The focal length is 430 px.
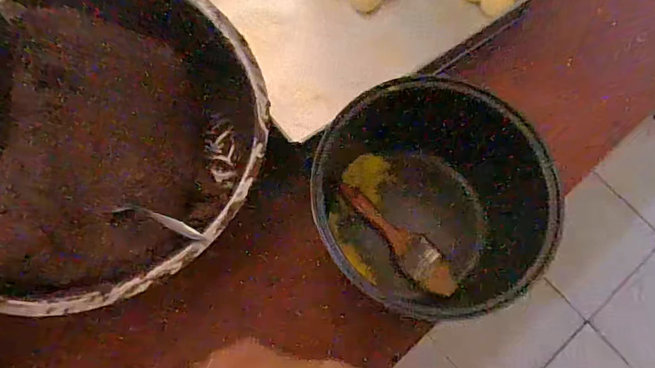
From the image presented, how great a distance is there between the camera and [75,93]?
1.566 feet

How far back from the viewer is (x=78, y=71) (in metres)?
0.482

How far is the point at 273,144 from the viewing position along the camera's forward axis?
0.507 metres

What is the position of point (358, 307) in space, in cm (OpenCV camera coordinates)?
(3.7, 14.7, 51.8)

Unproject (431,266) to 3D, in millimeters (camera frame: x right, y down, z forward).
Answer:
(120, 95, 504)

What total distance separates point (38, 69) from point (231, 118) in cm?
21.3

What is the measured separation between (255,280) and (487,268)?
0.259 m

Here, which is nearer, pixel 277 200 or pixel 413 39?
pixel 277 200

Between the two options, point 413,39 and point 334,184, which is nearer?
point 334,184

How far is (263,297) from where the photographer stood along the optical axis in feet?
1.640

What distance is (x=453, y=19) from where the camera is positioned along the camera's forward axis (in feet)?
2.077

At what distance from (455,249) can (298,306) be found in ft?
0.634

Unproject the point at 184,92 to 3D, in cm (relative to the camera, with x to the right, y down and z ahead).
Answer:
(-18.0, -11.5, 54.6)

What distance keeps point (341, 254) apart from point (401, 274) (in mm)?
75

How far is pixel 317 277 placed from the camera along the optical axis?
52.1cm

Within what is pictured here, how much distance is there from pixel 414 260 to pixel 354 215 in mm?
89

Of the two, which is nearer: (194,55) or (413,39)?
(194,55)

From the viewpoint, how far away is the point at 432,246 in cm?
50.4

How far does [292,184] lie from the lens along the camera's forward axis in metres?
0.521

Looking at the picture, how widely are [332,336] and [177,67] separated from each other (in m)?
0.378

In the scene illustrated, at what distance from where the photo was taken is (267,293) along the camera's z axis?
50.3 cm

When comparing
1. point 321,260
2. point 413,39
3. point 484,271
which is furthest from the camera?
point 413,39

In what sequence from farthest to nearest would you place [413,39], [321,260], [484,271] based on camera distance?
[413,39] → [321,260] → [484,271]
